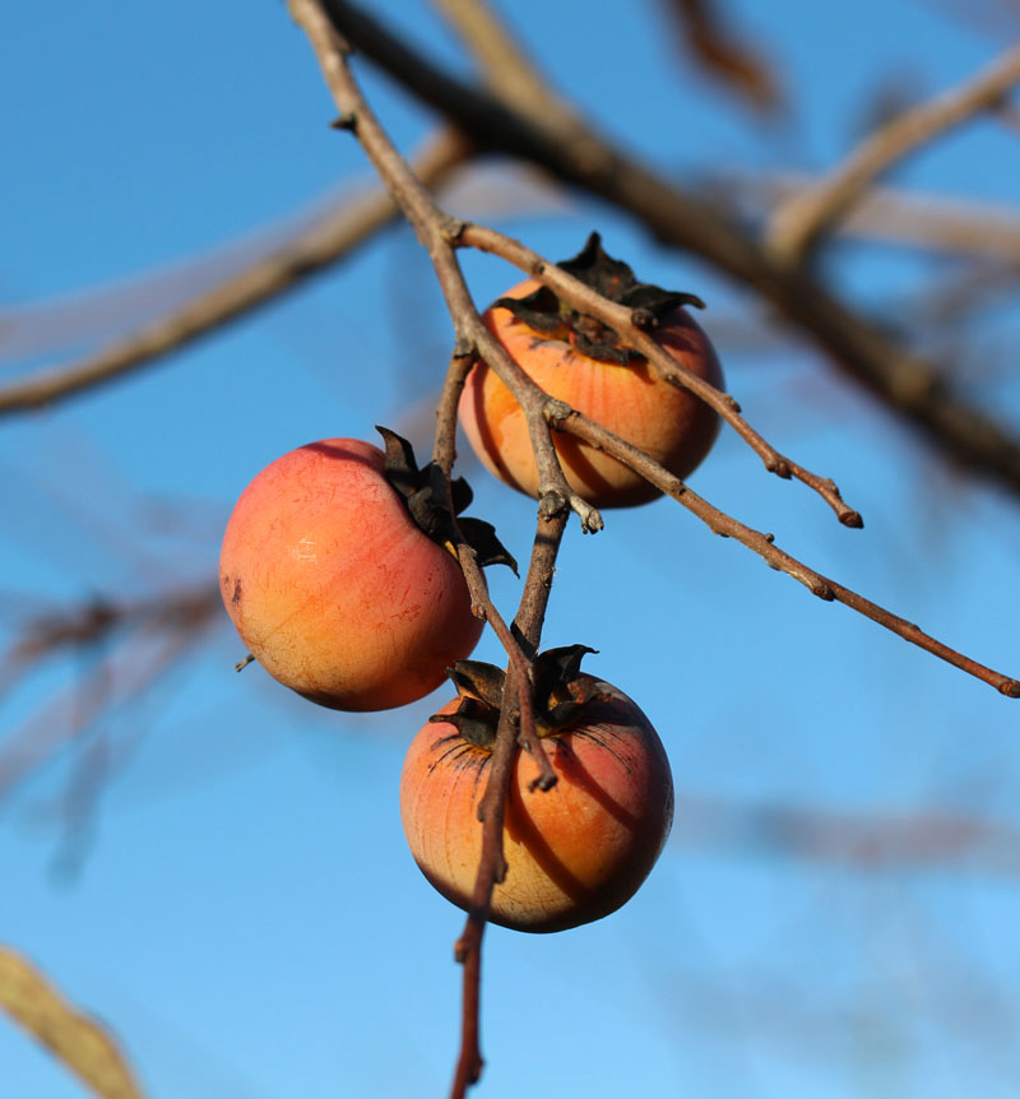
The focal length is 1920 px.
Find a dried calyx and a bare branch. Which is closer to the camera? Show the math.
Dried calyx: at (612, 290), depth ≈ 33.0 cm
Bare branch: at (478, 576), depth ≈ 26.3 cm
Comparison: 26.3 < 33.0
Answer: bare branch
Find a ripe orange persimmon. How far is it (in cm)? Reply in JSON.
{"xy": [546, 826], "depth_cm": 26.3}
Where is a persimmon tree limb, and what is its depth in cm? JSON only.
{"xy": [655, 357], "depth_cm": 28.3}
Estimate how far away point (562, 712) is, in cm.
26.9
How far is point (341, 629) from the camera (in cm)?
28.4
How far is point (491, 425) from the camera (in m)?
0.321
